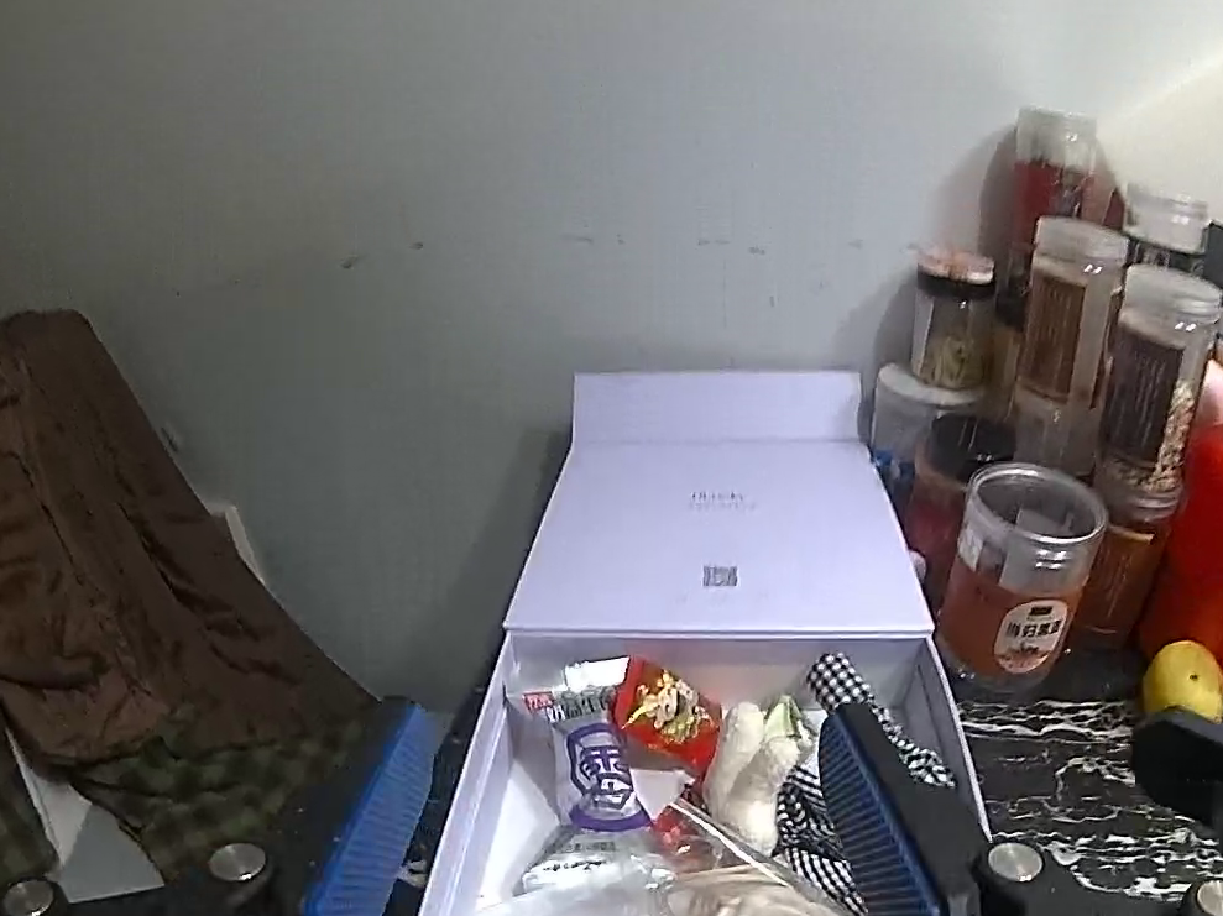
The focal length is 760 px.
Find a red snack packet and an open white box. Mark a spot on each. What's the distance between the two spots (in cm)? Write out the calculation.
Red snack packet: at (668, 716), depth ≈ 35.7 cm
Open white box: at (946, 741), depth ≈ 32.5 cm
Offset across the image ≈ 13.2 cm
Depth offset = 35.7 - 32.5 = 3.2 cm
Straight-line distance = sqrt(offset across the image^2 + depth offset^2) = sqrt(13.2^2 + 3.2^2) = 13.6 cm
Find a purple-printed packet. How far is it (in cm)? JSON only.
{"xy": [594, 784], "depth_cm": 31.7}
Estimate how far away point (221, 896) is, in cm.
6.7
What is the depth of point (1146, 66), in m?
0.374
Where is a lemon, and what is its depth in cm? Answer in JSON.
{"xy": [1185, 679], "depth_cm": 32.7}
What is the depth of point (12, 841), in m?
0.448
